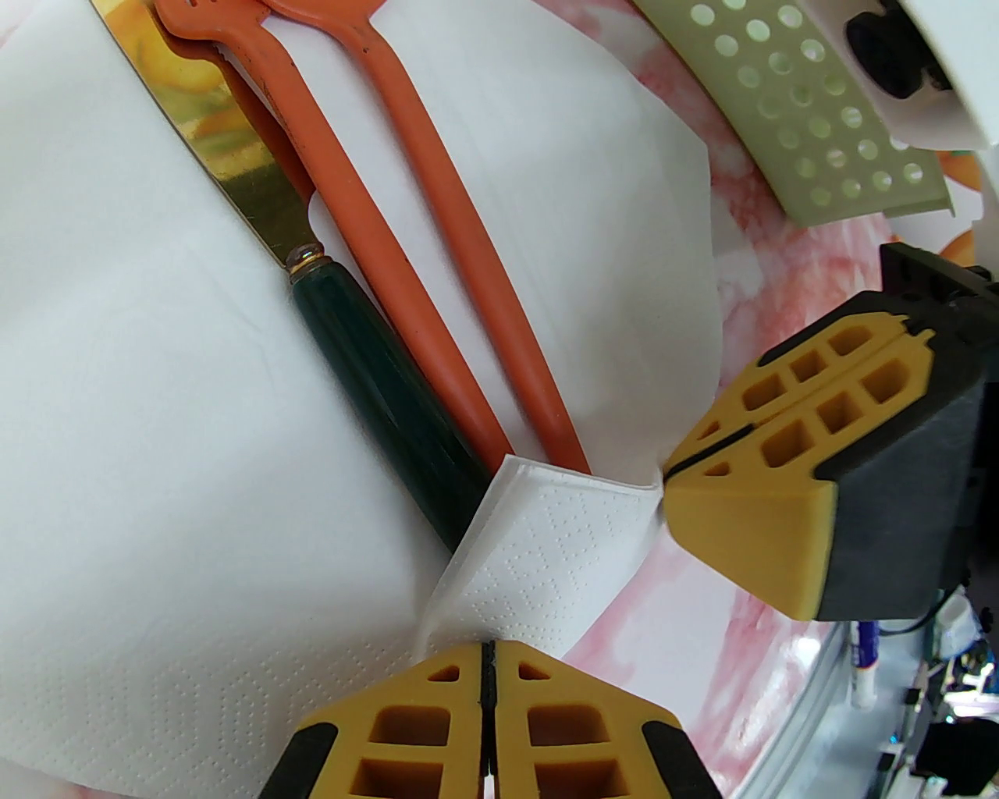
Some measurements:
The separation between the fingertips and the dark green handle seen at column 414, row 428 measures 1.7 inches.
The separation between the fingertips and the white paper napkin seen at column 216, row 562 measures 1.9 inches.
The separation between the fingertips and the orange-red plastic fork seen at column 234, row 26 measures 4.9 inches.
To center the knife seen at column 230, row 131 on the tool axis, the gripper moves 1.5 inches left and 3.6 inches up.
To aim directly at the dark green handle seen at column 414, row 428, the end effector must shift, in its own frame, up.
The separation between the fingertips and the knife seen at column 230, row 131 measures 4.0 inches.
